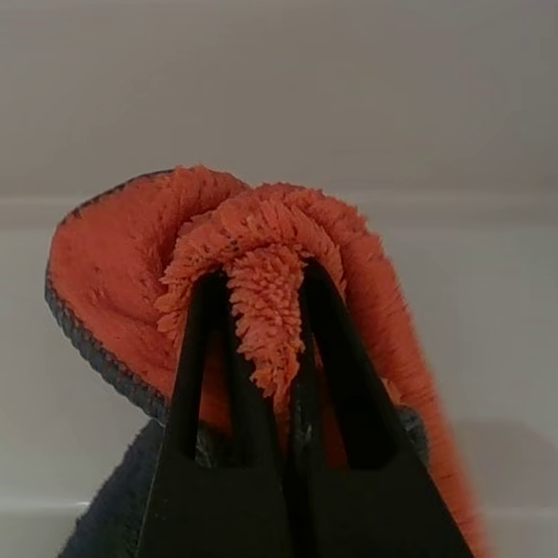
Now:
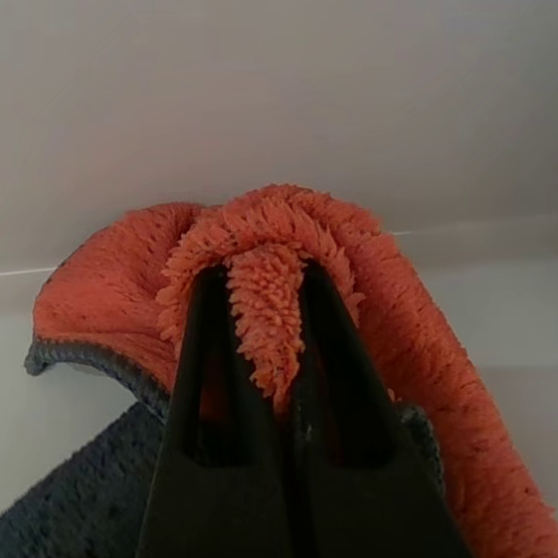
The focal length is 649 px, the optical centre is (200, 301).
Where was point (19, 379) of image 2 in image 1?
hidden
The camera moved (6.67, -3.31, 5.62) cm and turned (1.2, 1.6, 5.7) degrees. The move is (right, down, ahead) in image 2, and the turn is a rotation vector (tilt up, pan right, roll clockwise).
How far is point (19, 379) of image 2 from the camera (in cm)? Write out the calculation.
In image 1: hidden, so can't triangulate
Estimated depth ≈ 20.4 cm
